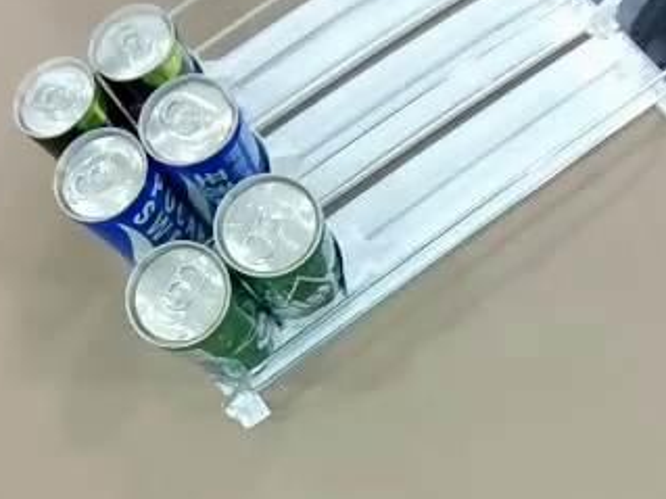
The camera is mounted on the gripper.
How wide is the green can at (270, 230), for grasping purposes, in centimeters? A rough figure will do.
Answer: 5 cm
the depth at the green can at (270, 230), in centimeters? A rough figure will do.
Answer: 35 cm
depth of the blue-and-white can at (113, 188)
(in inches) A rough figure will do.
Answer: 14 in
